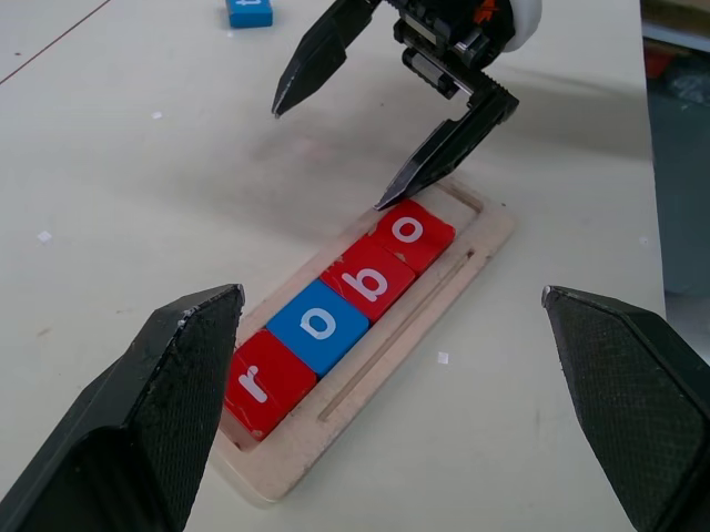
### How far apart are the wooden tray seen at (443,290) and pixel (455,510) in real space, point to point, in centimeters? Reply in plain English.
The vector from the wooden tray seen at (443,290) to pixel (455,510) has a length of 8.8 centimeters.

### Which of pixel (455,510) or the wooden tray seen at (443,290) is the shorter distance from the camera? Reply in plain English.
Measured from the camera, the closer of pixel (455,510) and the wooden tray seen at (443,290) is pixel (455,510).

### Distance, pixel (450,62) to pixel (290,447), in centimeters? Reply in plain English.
As the crow flies, pixel (450,62) to pixel (290,447) is 18.6 centimeters.

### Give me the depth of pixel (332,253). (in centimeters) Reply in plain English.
Pixel (332,253) is at a depth of 20.4 centimeters.

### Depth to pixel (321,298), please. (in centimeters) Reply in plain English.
The camera's distance to pixel (321,298) comes out to 18.5 centimeters.

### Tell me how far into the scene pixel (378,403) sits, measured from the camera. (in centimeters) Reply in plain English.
The z-distance from the camera to pixel (378,403) is 17.1 centimeters.

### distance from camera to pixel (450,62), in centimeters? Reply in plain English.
The camera is separated from pixel (450,62) by 21.0 centimeters.

